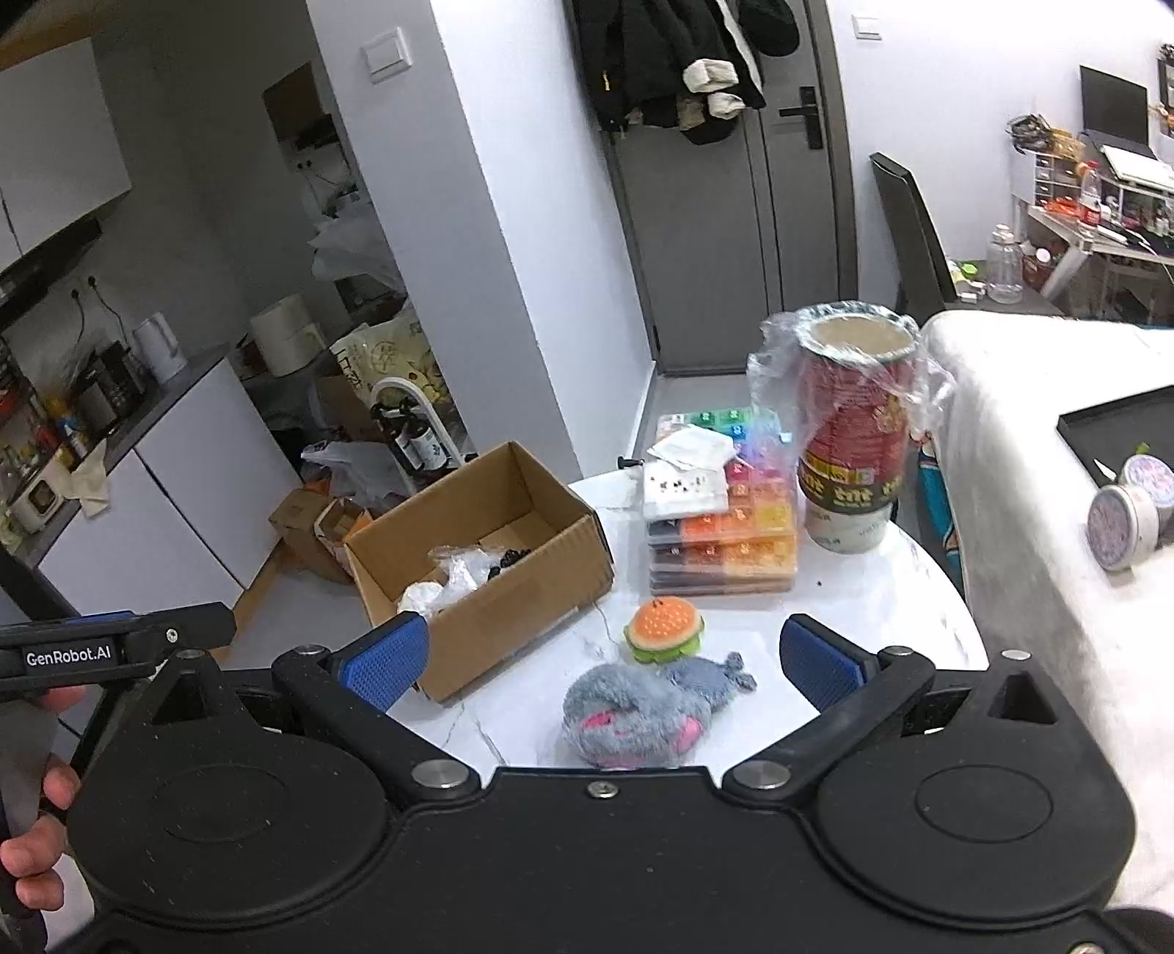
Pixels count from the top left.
The small burger plush at pixel x=666, y=627 has a width of 6.2 centimetres.
Looking at the grey plush toy at pixel x=625, y=717 and the small burger plush at pixel x=666, y=627, the camera sits closer to the grey plush toy.
The camera sees the cardboard box at pixel x=299, y=511 at a depth of 149.6 centimetres.
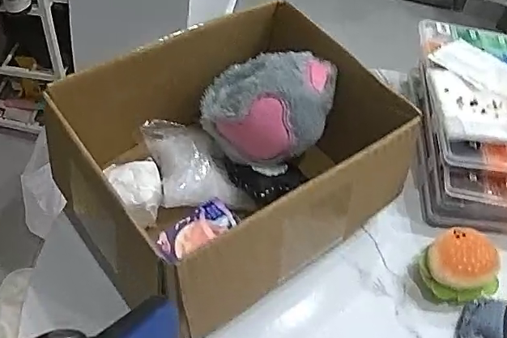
The grey plush toy at pixel x=266, y=108 has a width of 9.3 centimetres.
The camera sees the grey plush toy at pixel x=266, y=108 at a depth of 39.5 centimetres.
